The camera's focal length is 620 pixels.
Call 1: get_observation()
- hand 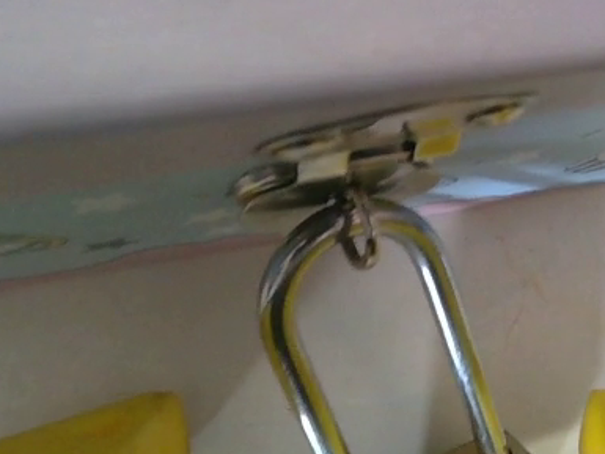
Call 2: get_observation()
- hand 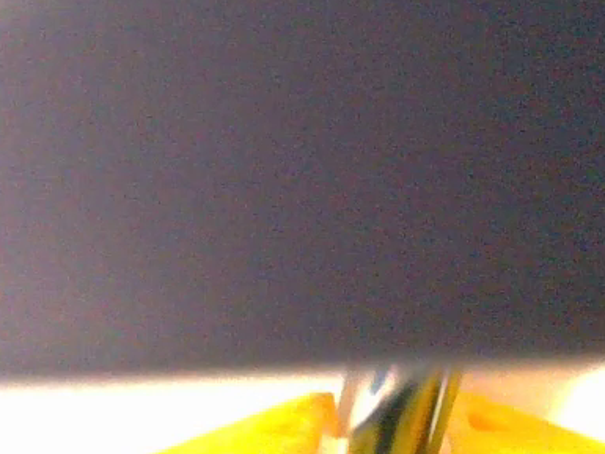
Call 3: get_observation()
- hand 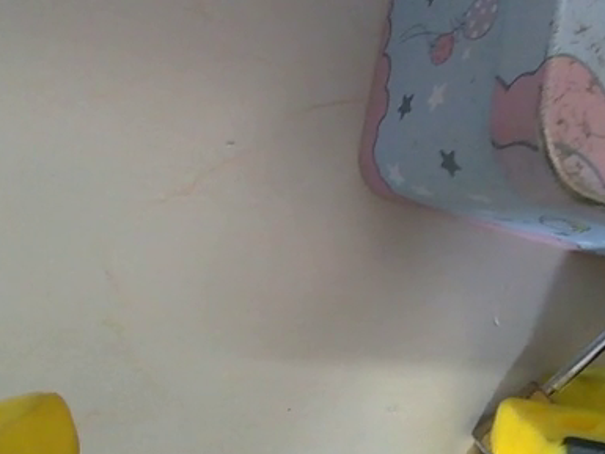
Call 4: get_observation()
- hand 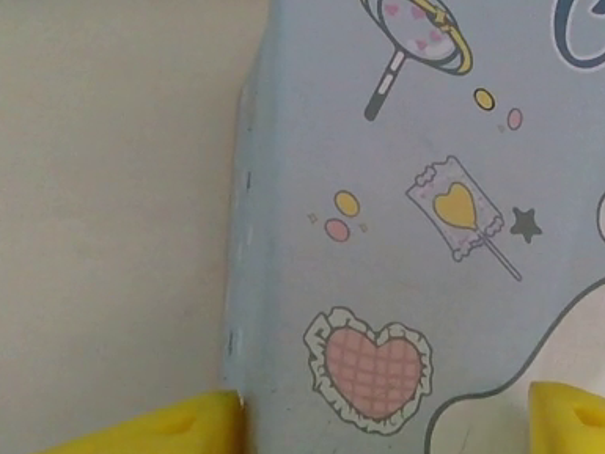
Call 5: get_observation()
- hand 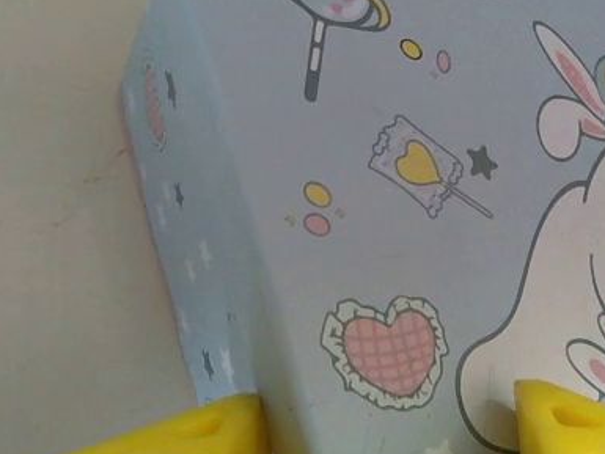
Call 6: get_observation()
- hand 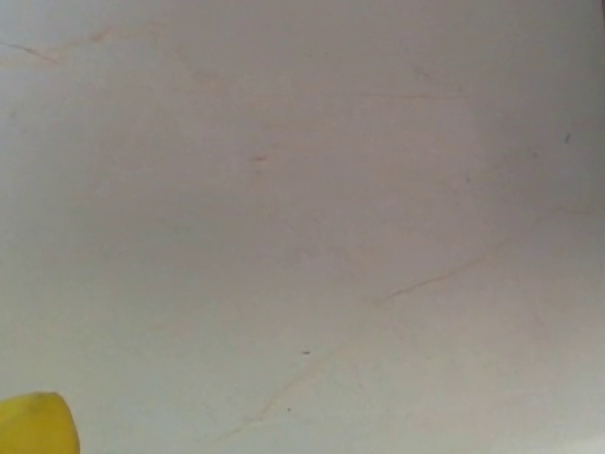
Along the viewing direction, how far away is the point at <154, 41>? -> about 13.8 cm
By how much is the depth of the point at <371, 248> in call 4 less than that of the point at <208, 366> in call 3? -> 6.9 cm
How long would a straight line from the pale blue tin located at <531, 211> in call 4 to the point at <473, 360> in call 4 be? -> about 2.7 cm
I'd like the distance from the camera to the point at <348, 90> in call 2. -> about 8.2 cm
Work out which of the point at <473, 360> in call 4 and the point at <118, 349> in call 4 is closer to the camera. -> the point at <473, 360> in call 4
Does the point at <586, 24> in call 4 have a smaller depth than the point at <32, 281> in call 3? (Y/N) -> Y
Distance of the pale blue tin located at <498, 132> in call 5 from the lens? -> about 9.9 cm
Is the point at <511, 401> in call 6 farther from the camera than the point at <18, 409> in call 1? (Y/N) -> Y
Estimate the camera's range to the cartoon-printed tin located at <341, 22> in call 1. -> about 3.7 cm
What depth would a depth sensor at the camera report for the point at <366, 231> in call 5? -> about 8.7 cm
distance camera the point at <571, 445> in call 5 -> about 7.1 cm
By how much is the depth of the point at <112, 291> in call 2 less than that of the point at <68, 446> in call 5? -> 3.8 cm
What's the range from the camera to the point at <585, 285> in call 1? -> about 11.7 cm
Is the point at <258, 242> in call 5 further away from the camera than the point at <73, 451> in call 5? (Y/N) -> N
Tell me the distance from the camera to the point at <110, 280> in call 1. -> about 10.5 cm
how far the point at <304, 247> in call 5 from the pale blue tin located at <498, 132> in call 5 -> about 4.1 cm
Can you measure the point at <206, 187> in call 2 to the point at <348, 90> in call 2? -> about 2.4 cm
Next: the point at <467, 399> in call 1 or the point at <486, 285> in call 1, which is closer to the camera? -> the point at <467, 399> in call 1
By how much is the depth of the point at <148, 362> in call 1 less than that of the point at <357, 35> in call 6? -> 4.4 cm
